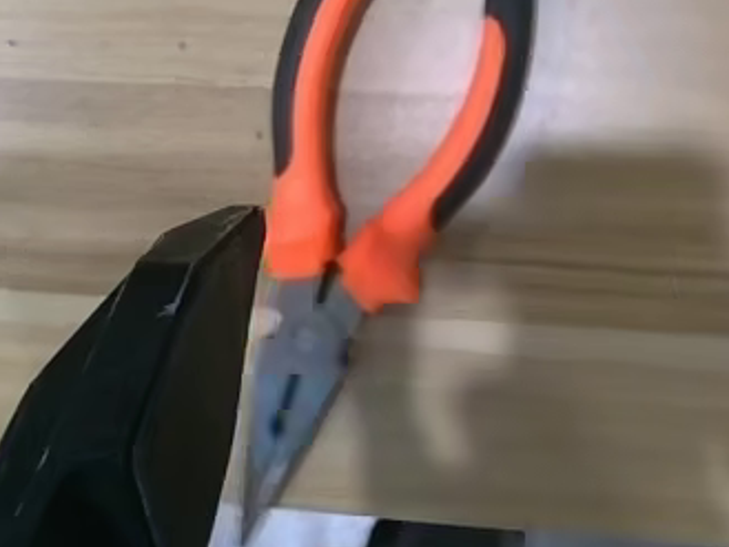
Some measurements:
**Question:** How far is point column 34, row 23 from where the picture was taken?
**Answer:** 9.6 in

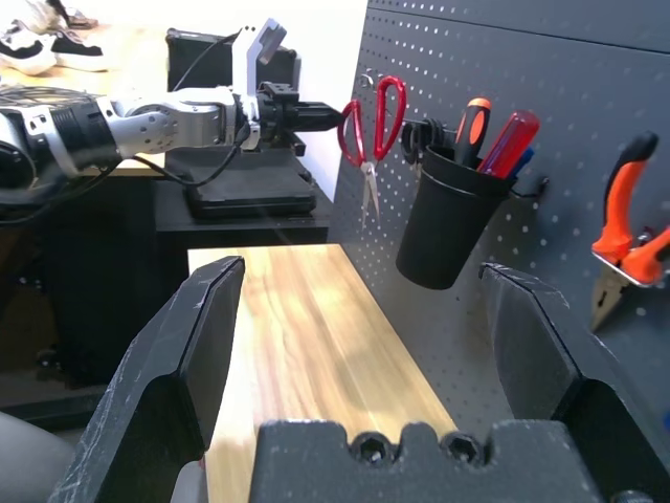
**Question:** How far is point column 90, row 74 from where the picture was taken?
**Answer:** 49.2 in

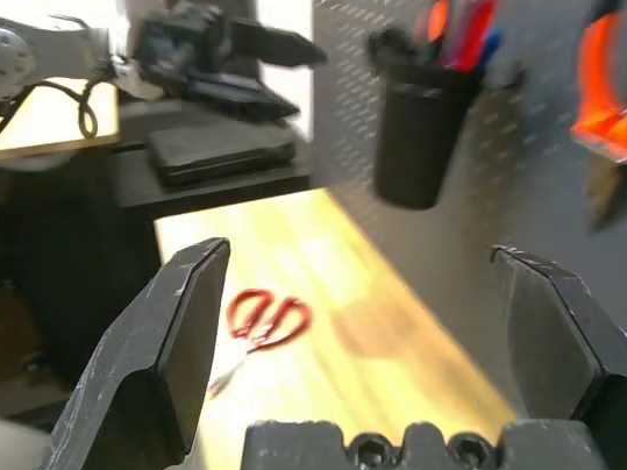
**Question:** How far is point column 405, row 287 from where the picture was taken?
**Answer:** 23.7 in

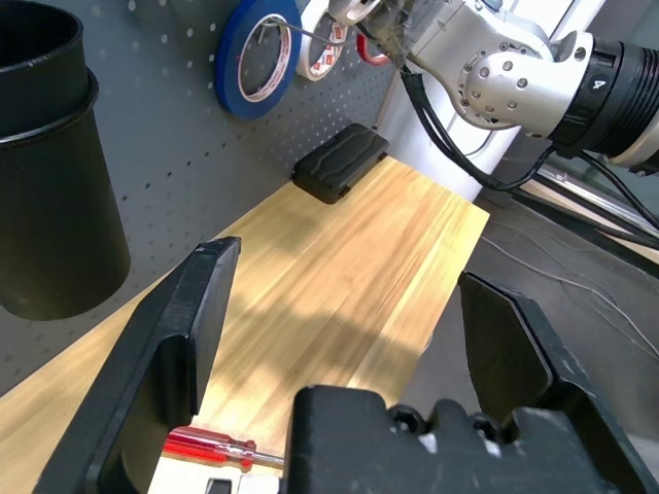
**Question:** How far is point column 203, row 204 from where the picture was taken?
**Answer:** 17.3 in

